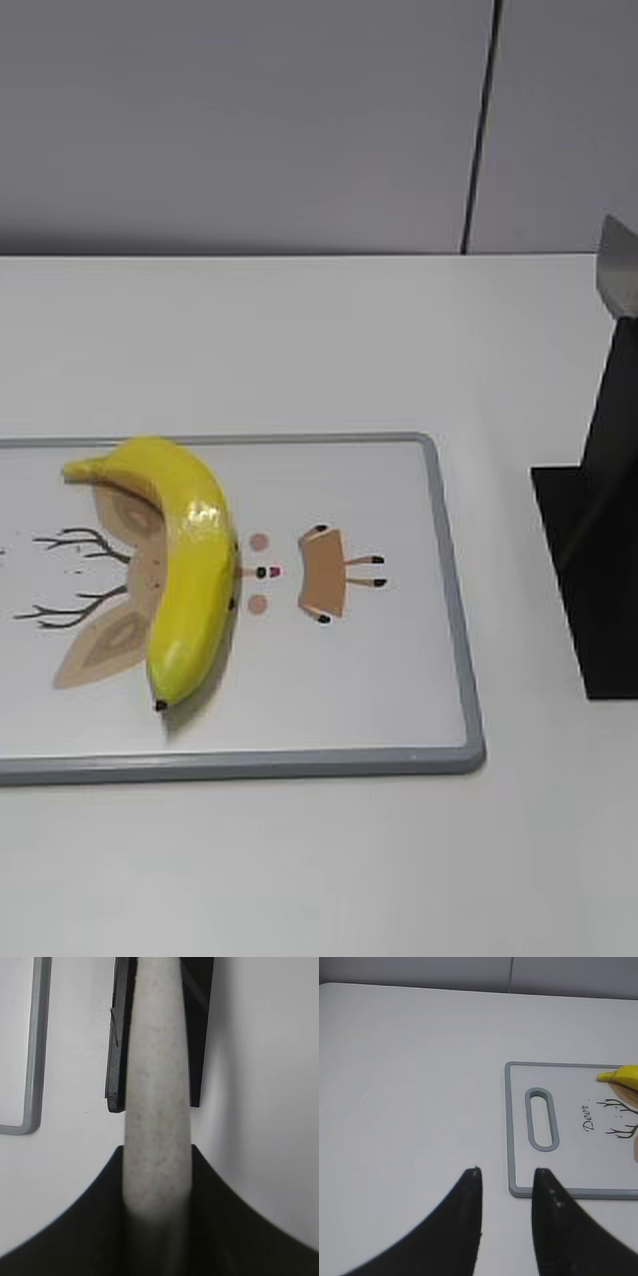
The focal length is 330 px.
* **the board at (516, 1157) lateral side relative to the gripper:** Right.
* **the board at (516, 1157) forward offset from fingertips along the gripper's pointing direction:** 260 mm.
